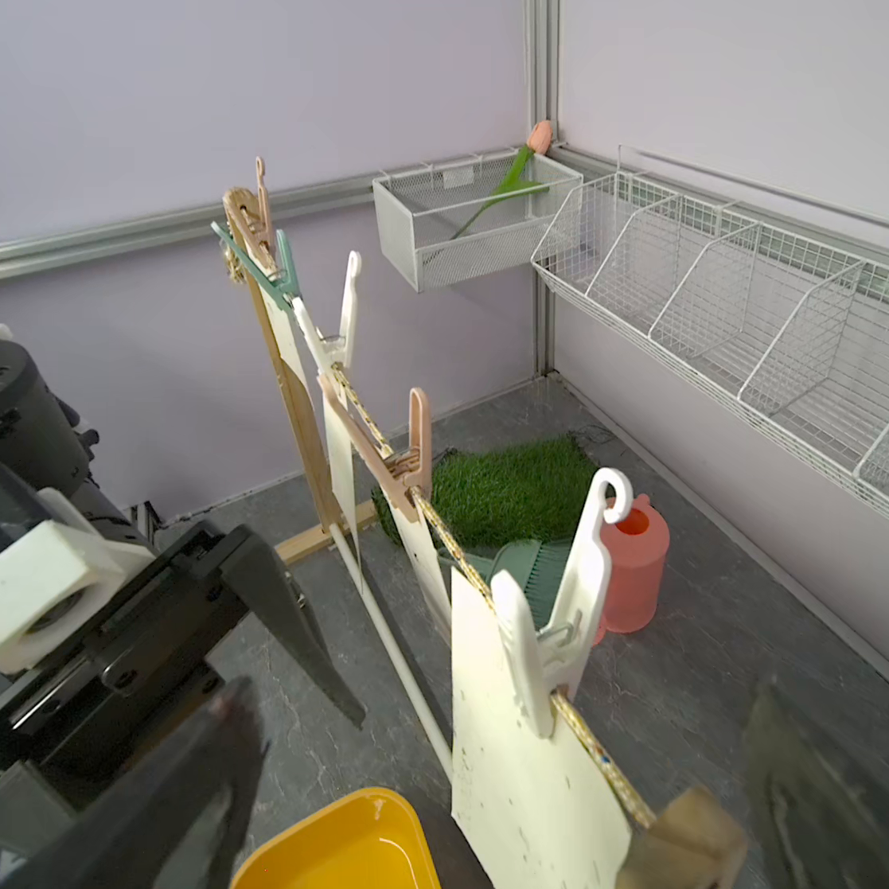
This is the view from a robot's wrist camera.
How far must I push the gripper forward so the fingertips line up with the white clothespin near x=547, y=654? ~4.2 cm
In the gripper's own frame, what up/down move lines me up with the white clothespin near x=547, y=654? down 3.5 cm
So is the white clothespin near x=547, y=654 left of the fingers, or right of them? right
